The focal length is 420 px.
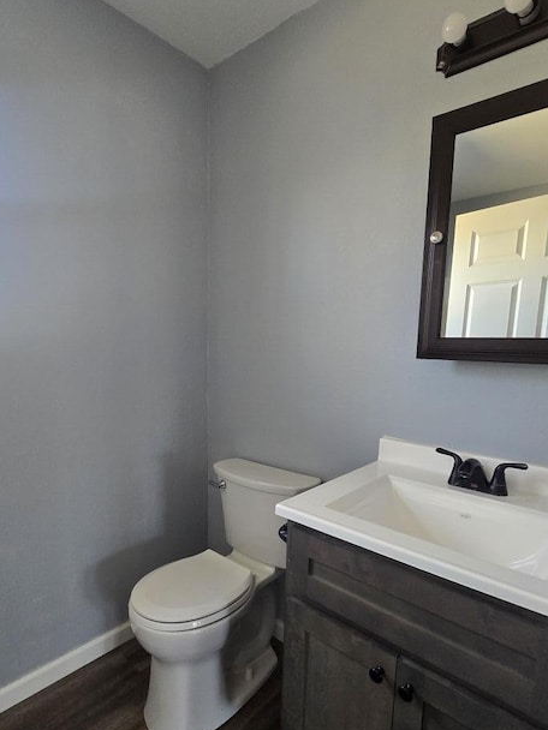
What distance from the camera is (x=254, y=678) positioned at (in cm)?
150

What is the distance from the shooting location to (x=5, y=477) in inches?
53.3

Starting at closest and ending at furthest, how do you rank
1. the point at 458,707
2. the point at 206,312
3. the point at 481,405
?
1. the point at 458,707
2. the point at 481,405
3. the point at 206,312

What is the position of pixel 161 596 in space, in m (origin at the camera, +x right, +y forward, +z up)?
(-0.38, 1.31, -0.77)

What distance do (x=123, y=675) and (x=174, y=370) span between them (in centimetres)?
127

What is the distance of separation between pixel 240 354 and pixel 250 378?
0.39 ft

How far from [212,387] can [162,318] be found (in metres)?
0.41

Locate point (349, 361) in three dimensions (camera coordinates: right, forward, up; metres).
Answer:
(0.27, 1.55, 0.00)

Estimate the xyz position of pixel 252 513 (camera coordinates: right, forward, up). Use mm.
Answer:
(-86, 1584, -586)

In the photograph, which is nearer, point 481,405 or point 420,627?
point 420,627

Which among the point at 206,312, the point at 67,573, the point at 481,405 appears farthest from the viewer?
the point at 206,312

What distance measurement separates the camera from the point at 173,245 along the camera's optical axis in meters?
1.86

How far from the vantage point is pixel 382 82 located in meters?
1.47

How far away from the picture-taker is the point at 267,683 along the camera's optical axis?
1.54 m

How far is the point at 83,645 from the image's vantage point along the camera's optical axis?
1573 millimetres

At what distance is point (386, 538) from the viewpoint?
87cm

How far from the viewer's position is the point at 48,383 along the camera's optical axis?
1466mm

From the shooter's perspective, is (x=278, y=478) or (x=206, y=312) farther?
(x=206, y=312)

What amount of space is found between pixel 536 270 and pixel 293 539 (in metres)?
0.94

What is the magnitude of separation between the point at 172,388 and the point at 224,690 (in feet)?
3.94

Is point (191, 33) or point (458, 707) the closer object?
point (458, 707)

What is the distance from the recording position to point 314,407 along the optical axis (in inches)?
65.1

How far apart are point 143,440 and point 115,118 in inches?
49.7
